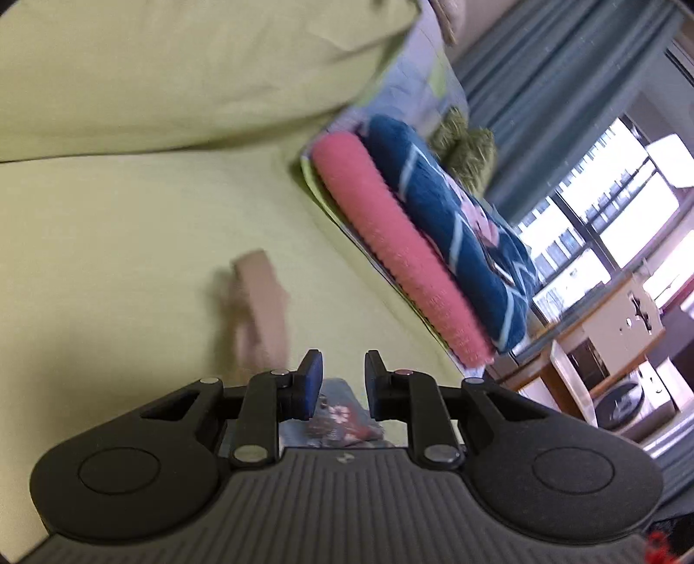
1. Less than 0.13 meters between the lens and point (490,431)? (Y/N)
Y
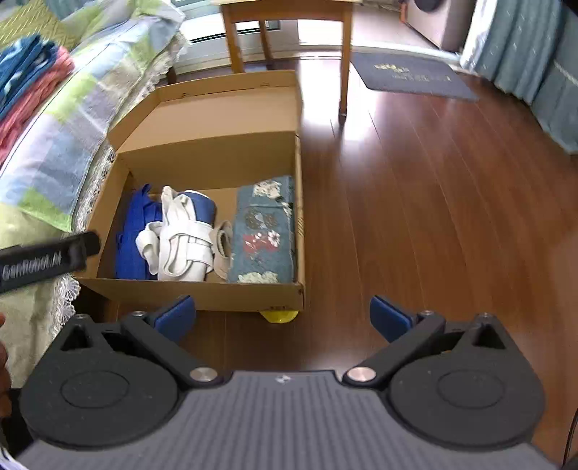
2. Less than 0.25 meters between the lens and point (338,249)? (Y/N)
N
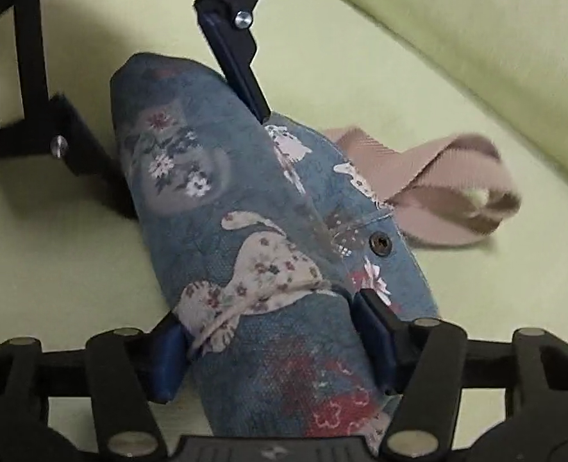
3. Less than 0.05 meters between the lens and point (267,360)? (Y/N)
N
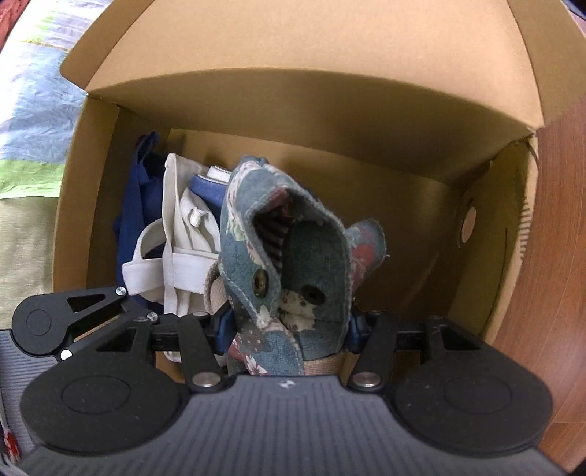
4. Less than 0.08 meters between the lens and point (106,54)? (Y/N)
N
